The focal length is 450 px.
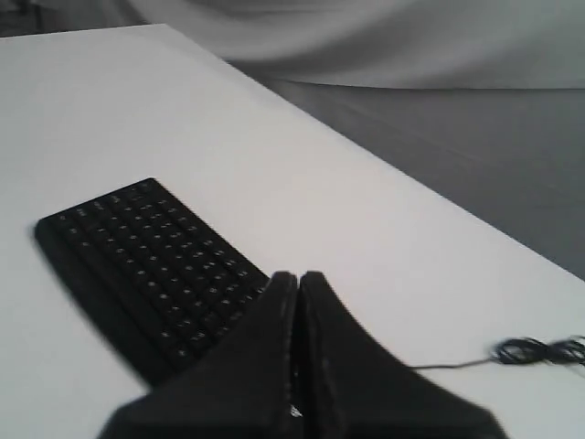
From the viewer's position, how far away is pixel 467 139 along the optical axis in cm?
103.9

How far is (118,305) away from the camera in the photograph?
408 millimetres

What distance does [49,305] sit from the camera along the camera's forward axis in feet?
1.367

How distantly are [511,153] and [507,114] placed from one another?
85 millimetres

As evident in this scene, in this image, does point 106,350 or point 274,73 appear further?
point 274,73

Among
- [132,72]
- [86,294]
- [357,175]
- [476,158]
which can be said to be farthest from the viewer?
[476,158]

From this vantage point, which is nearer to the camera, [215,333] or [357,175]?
[215,333]

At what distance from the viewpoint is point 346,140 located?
752mm

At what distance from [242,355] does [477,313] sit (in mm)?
482

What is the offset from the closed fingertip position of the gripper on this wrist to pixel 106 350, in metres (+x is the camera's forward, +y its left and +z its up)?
(0.270, 0.161, -0.095)

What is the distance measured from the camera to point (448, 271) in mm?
542

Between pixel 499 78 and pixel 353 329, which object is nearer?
pixel 353 329

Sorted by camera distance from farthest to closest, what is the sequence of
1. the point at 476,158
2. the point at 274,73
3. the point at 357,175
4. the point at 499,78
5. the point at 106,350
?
the point at 274,73, the point at 476,158, the point at 499,78, the point at 357,175, the point at 106,350

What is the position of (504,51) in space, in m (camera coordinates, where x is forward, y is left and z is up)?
(0.918, -0.428, 0.301)

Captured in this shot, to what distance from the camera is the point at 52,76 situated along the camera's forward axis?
2.470 feet

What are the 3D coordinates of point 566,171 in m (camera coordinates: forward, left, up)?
(0.923, -0.556, 0.060)

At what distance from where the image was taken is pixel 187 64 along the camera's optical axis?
0.879 meters

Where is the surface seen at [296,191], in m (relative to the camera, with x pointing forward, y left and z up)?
(0.615, -0.006, 0.013)

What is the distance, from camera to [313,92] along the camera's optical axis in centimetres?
129.5

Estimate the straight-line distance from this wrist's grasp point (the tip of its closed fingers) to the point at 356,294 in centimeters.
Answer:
37.9

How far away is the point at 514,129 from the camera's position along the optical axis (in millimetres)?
961

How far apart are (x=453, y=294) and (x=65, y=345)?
1.303 ft

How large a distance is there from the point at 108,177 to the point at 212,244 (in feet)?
0.630

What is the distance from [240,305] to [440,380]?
198mm

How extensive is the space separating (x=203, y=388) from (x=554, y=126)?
39.95 inches

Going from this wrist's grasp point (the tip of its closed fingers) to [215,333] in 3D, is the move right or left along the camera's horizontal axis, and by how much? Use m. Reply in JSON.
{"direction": "left", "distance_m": 0.069}

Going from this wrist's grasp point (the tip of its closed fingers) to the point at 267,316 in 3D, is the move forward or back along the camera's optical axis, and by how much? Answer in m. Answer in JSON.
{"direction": "back", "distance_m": 0.030}
